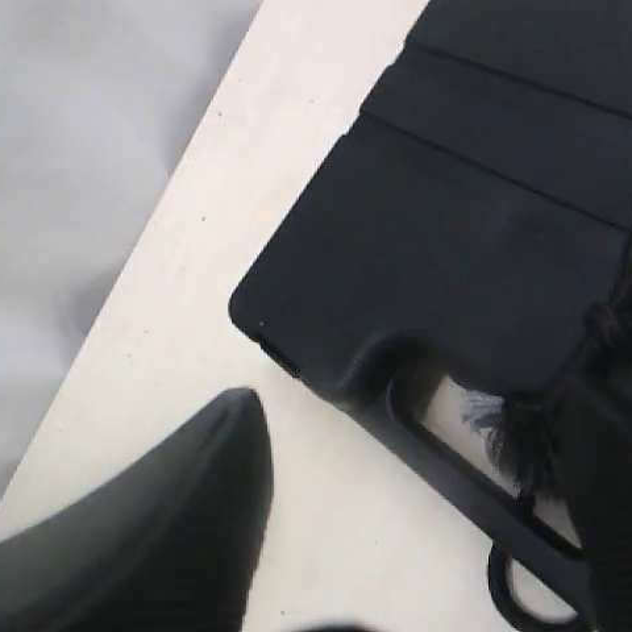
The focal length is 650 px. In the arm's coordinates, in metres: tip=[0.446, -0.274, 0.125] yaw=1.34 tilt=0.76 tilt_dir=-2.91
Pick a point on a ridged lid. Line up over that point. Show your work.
Ridged lid: pixel (512, 223)
Spot straight below the gripper: (518, 472)
Error right in the image ~ -0.001 m
Error up in the image ~ 0.087 m
Image right, in the arm's axes = (cos(yaw), sin(yaw)) = (cos(1.34), sin(1.34)) = (0.229, 0.973)
Image up, in the arm's axes = (-sin(yaw), cos(yaw)) = (-0.973, 0.229)
Move = error right * image right + error up * image up = -0.001 * (0.229, 0.973) + 0.087 * (-0.973, 0.229) = (-0.085, 0.019) m
New position = tip + move = (0.446, -0.274) + (-0.085, 0.019) = (0.361, -0.255) m
Distance to move = sqrt((-0.085)**2 + 0.019**2) = 0.087 m
Lined up to begin with (within 0.02 m)? 0.087 >= 0.02, so no
